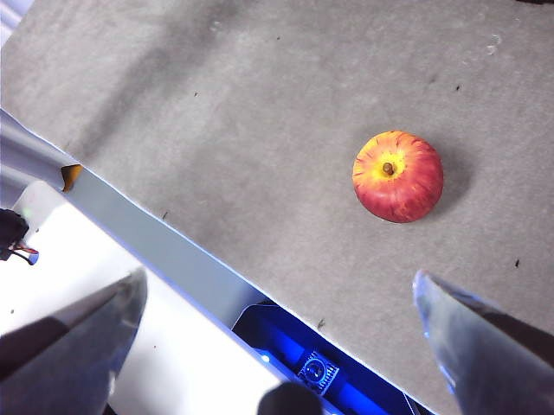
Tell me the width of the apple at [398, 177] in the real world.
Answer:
approx. 6.6 centimeters
